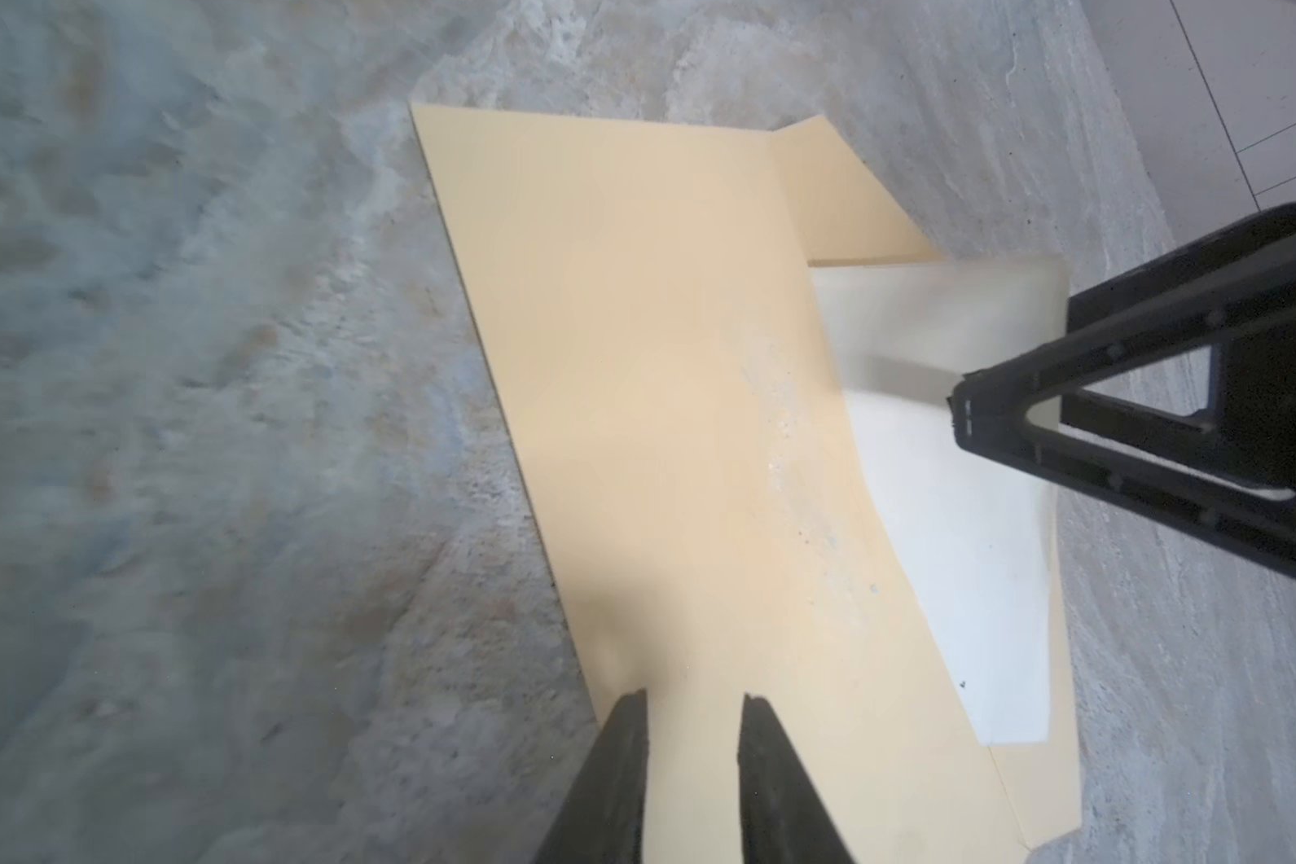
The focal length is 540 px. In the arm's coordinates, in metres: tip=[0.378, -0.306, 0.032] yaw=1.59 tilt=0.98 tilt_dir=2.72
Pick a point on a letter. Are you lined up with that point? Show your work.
Letter: pixel (952, 531)
Where the gripper would land if it went straight down: (633, 712)
Offset right in the image ≈ 0.103 m
Offset up in the image ≈ 0.041 m
Image right, in the arm's axes = (cos(yaw), sin(yaw)) = (cos(1.59), sin(1.59)) = (-0.019, 1.000)
Image up, in the arm's axes = (-sin(yaw), cos(yaw)) = (-1.000, -0.019)
Move = offset right × image right + offset up × image up = 0.103 × (-0.019, 1.000) + 0.041 × (-1.000, -0.019) = (-0.043, 0.102) m
New position = tip + move = (0.378, -0.306) + (-0.043, 0.102) = (0.335, -0.204) m
Distance to move = √((-0.043)² + 0.102²) = 0.111 m
Lined up (within 0.02 m)? 0.111 ≥ 0.02, so no
